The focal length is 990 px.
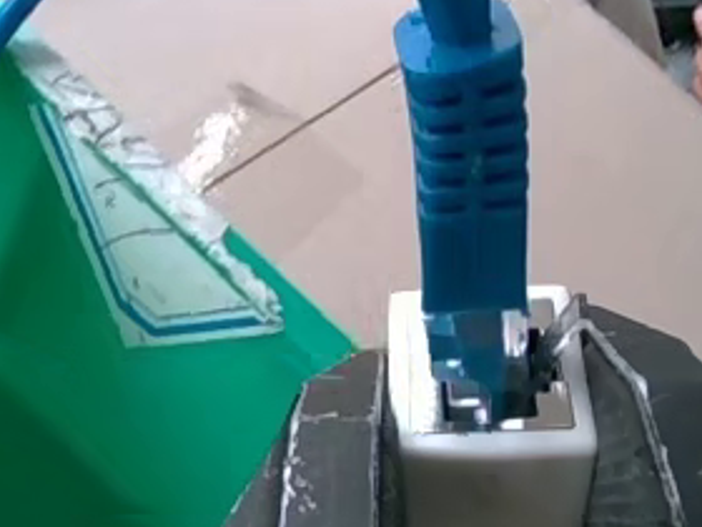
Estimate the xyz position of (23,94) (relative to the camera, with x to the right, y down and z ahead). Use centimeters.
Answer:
(-6.7, -3.5, 20.7)

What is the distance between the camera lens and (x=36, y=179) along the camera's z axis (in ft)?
0.707

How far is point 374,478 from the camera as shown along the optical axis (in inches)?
2.86

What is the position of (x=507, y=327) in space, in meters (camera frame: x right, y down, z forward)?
(0.013, 0.006, 0.084)

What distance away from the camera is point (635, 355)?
0.084 meters

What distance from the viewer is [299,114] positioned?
1.297ft

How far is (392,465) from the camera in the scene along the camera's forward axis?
0.256 ft

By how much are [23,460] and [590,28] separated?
47.8 centimetres

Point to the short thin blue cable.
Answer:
[440, 13]

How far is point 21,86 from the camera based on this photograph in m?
0.207

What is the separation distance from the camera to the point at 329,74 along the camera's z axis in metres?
0.424

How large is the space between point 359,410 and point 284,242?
10.38 inches

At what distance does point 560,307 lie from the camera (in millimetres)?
93

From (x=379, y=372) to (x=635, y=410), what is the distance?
0.076 feet

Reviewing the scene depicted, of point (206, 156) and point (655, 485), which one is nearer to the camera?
point (655, 485)

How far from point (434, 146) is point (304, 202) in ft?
0.932

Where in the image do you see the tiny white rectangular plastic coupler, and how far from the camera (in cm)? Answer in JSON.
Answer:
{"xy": [485, 500], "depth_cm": 8.7}
